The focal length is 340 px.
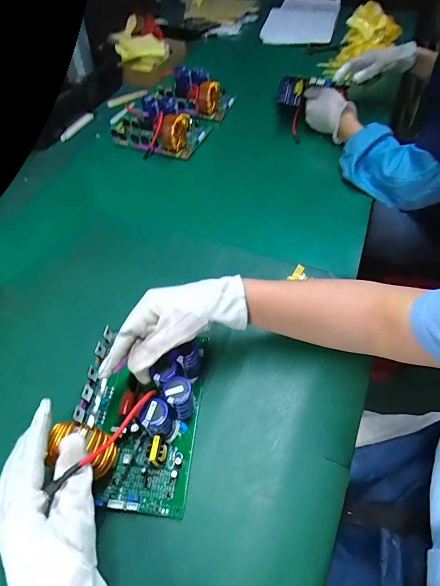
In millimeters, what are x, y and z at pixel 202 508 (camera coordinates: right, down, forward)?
(-17, 214, 340)

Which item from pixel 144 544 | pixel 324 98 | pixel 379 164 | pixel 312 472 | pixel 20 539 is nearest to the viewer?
pixel 20 539

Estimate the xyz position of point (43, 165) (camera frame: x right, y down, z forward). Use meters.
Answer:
(-0.359, -0.260, 0.699)

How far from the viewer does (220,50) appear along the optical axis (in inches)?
42.28

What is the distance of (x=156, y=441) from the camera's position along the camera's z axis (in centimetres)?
34.4

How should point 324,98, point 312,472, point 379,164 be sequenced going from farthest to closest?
point 324,98, point 379,164, point 312,472

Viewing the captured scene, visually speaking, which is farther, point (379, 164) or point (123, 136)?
point (123, 136)

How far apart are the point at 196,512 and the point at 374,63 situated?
0.999m

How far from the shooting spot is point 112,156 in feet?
2.377

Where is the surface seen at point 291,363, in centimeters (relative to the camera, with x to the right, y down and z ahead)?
(8.9, 8.8, 42.7)

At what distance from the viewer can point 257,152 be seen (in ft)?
2.567

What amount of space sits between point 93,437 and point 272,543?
0.647 feet

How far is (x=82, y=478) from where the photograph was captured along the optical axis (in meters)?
0.271

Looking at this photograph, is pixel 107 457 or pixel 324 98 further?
pixel 324 98

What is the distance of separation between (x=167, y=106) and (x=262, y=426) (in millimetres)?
665

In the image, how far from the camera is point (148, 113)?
29.27 inches

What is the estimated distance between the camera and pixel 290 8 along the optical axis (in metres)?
1.241

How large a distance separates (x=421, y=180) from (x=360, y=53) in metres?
0.530

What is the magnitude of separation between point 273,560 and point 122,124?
779 mm

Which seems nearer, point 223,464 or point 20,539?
point 20,539

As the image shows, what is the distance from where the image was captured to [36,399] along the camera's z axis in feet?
1.382

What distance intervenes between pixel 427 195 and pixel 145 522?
2.053ft

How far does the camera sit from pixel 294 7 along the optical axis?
122.4cm
